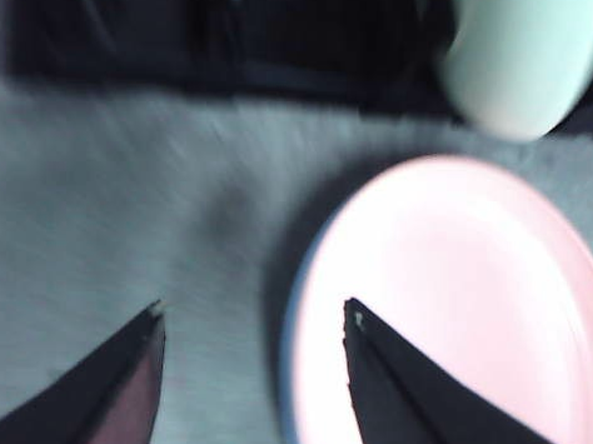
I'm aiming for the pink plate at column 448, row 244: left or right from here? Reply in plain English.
To reach the pink plate, the hand has to go right.
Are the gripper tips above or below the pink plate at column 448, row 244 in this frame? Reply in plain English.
In the frame, the gripper tips are below the pink plate at column 448, row 244.
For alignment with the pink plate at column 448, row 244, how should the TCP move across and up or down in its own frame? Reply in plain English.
Aligning the claw with the pink plate at column 448, row 244 in gripper coordinates takes 9.6 centimetres right and 5.9 centimetres down.
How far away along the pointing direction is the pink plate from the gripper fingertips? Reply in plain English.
Projected onto the approach axis, the distance from the fingertips to the pink plate comes to 15.2 centimetres.
